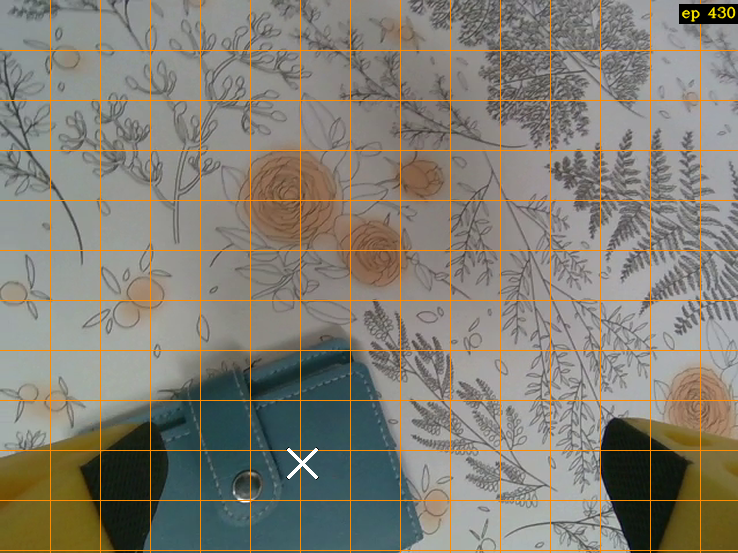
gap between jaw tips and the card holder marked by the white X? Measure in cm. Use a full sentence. The distance separating the card holder marked by the white X from the fingertips is 7.8 cm.
